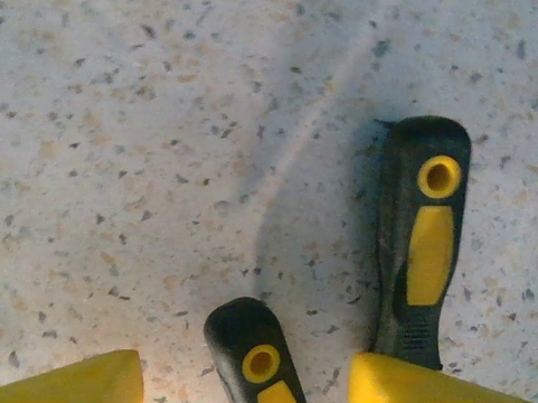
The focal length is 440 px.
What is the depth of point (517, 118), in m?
0.102
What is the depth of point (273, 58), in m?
0.095
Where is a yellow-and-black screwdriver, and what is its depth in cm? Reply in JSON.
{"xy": [425, 157], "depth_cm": 8.7}
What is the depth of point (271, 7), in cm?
9.3
